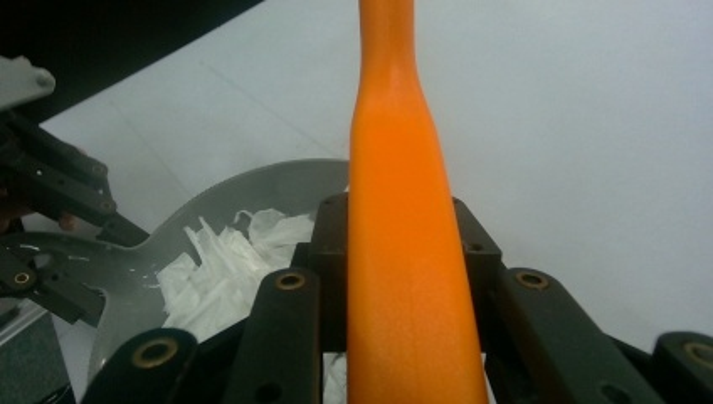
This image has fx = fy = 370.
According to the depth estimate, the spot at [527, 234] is 19.9cm from the camera.
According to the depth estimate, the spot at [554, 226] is 19.9cm from the camera.
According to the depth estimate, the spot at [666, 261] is 17.8cm from the camera.
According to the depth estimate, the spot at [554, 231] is 19.7cm from the camera.
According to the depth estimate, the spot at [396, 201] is 8.2cm from the camera.
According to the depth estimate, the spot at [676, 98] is 23.7cm from the camera.
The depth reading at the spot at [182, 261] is 21.8cm.
